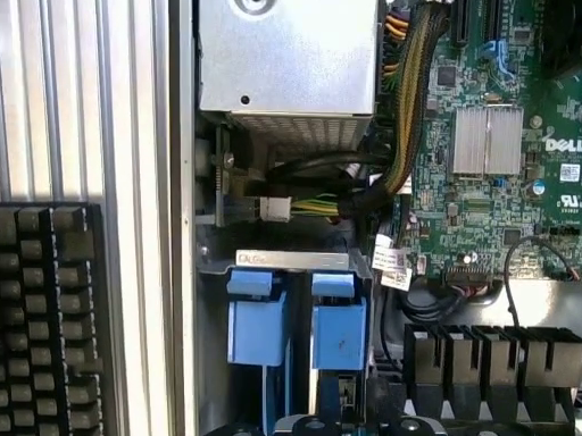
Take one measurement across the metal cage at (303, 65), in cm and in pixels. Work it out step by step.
True span ≈ 6.3 cm
Edges: (199, 65), (376, 65)
Span in the image = 376 − 199 = 177 px
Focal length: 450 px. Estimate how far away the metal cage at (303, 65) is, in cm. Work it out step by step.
Depth = focal length × true span / span in the image = 450 × 6.3 / 177 = 16.0 cm
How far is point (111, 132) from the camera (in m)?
0.332
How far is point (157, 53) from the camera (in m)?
0.324
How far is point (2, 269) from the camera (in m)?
0.309
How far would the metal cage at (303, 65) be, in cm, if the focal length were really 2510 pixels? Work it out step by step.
Depth = focal length × true span / span in the image = 2510 × 6.3 / 177 = 89.3 cm
